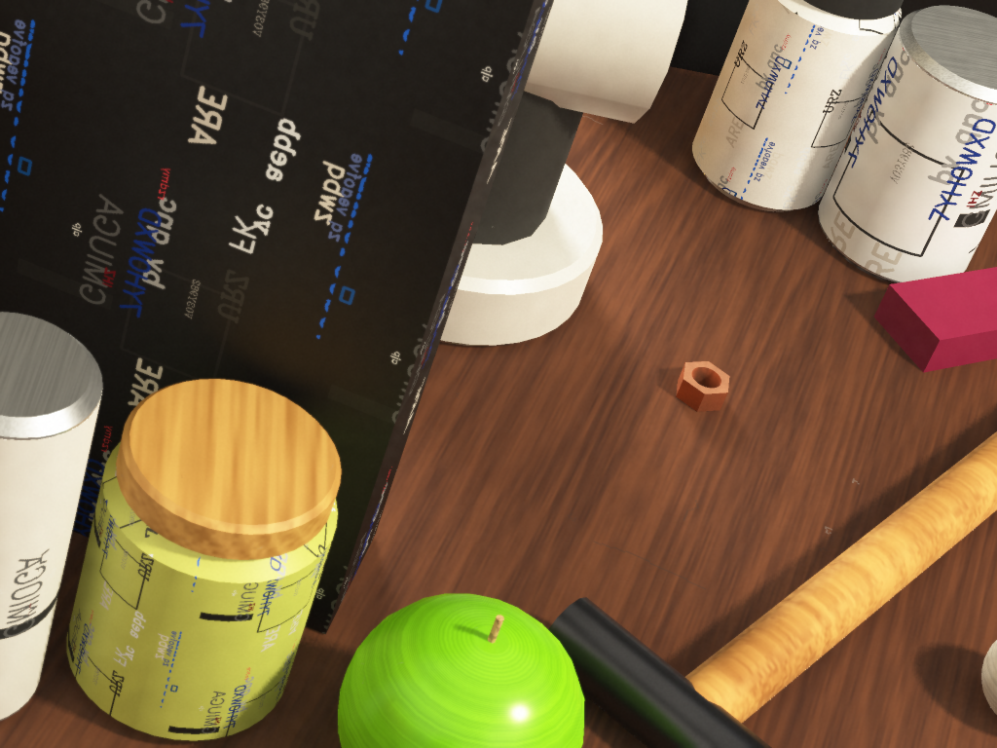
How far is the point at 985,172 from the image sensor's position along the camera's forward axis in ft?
3.352

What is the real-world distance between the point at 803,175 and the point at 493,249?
192 millimetres

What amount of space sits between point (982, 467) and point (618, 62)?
22.4 cm

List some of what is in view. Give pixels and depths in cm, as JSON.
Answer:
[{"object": "can", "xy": [921, 152], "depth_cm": 101.7}, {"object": "jar", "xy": [203, 559], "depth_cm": 69.9}]

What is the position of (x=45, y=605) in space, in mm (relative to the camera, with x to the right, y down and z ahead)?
(-138, 71, 711)

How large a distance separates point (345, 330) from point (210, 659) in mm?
110

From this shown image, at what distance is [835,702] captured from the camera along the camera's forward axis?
2.782 feet

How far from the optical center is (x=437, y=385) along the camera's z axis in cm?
92.2

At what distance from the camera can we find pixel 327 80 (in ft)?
2.214

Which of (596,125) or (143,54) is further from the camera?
(596,125)

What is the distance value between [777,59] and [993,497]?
224 millimetres

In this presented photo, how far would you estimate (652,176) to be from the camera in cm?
107.7

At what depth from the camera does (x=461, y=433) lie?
904mm

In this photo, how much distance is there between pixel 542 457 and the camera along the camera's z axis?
907 millimetres

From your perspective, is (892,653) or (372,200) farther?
(892,653)

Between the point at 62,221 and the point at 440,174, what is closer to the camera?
the point at 440,174

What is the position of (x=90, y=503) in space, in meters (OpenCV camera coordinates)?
(-0.140, 0.044, 0.798)

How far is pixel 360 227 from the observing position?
27.62 inches
